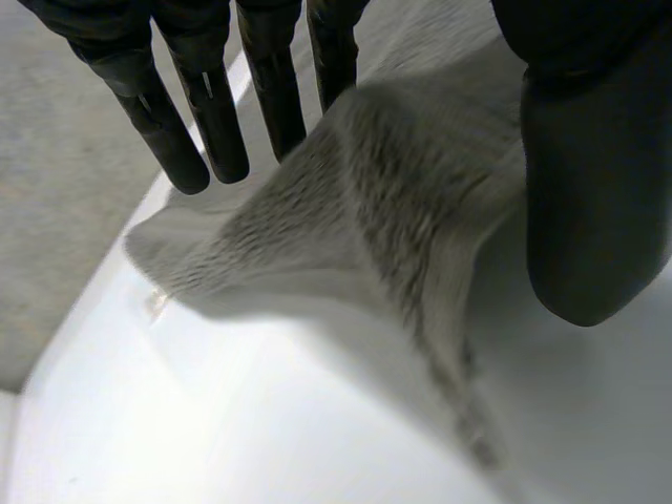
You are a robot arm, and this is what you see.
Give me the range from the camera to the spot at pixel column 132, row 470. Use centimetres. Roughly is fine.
Approximately 24 centimetres
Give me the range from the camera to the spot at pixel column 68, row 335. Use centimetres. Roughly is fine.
Approximately 54 centimetres
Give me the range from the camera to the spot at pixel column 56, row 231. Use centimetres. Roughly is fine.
Approximately 59 centimetres
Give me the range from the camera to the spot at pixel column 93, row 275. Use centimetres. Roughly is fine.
Approximately 62 centimetres
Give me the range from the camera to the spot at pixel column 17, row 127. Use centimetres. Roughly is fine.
Approximately 55 centimetres
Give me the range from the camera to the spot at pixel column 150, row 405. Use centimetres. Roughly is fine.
Approximately 27 centimetres
